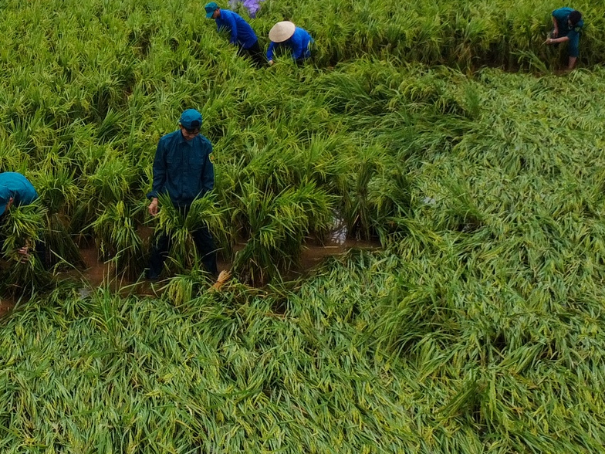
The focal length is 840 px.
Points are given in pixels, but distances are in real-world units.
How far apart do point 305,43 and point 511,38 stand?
3559 mm

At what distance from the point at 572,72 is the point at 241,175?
244 inches

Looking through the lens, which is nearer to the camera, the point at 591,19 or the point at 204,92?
the point at 204,92

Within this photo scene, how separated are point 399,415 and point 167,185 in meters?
2.15

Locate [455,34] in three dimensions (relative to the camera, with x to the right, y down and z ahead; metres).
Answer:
(1.87, -2.56, 11.82)

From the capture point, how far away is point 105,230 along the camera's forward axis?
234 inches

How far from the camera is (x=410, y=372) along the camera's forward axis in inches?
202

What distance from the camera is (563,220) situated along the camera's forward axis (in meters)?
7.15

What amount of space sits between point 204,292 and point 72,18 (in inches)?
254

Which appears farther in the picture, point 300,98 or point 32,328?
point 300,98

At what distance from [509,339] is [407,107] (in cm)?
425

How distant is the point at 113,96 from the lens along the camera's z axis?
8035 millimetres

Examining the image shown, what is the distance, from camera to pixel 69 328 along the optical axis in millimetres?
5030

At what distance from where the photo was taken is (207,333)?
5237mm

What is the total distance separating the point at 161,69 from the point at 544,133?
375 cm

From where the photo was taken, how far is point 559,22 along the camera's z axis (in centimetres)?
1136

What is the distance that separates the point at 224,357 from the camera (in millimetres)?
5036

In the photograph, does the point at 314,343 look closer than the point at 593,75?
Yes

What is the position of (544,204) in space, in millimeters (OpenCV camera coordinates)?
(1748, -221, 7426)

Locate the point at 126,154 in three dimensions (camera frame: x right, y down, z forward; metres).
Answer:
(-1.42, -0.57, 6.72)

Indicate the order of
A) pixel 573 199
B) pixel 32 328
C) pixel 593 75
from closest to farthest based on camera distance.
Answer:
pixel 32 328 → pixel 573 199 → pixel 593 75

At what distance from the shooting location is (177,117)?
302 inches

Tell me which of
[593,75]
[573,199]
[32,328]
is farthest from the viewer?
[593,75]
